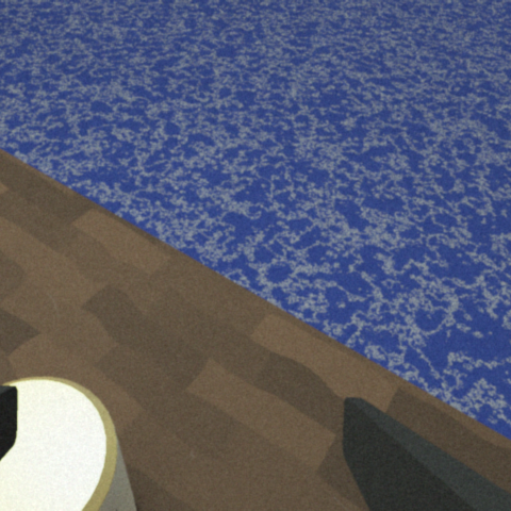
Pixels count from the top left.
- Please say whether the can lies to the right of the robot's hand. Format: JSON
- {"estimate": false}
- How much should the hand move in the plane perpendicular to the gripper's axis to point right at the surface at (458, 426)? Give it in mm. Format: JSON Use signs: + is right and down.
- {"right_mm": 171, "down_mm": 71}
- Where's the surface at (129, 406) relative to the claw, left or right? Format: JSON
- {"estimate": "left"}
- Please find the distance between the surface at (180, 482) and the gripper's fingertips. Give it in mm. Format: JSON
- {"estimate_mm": 173}
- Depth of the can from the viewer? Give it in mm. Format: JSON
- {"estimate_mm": 181}
